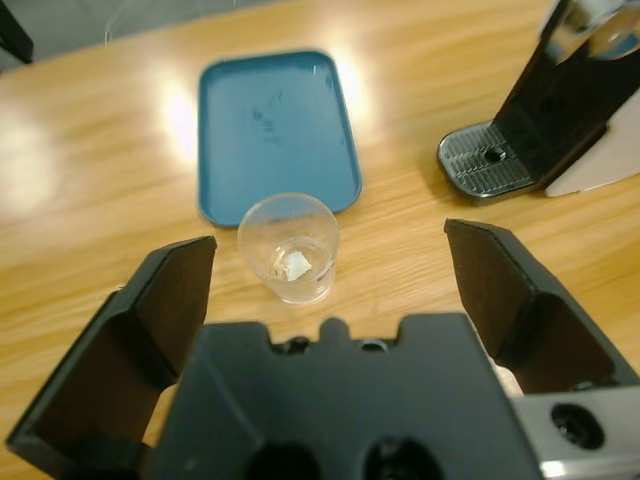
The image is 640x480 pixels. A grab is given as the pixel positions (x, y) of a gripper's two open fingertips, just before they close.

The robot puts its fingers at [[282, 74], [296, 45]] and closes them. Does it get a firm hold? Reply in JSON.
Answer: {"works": true}

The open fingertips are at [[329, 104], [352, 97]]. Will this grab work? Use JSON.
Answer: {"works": true}

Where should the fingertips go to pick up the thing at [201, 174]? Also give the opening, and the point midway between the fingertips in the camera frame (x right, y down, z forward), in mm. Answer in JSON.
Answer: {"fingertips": [[333, 123], [357, 120]], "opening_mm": 28, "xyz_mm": [22, -160, 347]}

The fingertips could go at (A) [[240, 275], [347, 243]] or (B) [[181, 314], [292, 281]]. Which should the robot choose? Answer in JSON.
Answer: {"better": "A", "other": "finger_hits_object"}

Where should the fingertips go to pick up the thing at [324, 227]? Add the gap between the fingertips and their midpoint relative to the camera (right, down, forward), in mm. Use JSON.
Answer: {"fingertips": [[237, 265], [343, 231]], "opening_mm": 90, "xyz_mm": [-28, -9, 241]}

